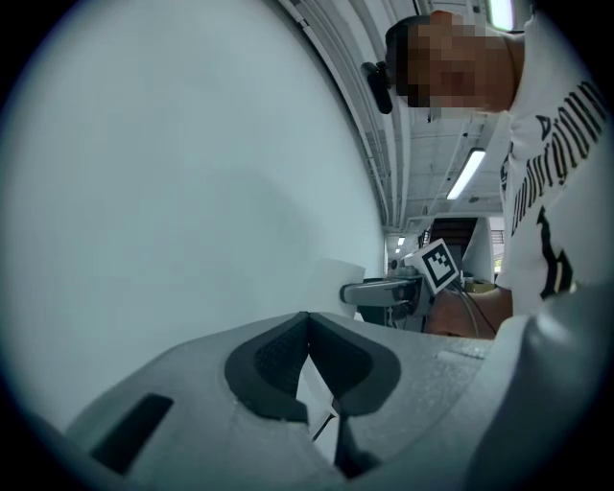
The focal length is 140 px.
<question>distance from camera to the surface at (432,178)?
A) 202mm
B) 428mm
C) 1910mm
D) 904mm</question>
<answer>C)</answer>
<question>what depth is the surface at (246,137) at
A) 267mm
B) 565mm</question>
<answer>A)</answer>
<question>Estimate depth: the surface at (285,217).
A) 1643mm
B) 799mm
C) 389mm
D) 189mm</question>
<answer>C)</answer>
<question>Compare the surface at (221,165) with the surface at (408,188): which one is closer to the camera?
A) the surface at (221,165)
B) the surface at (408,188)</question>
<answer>A)</answer>
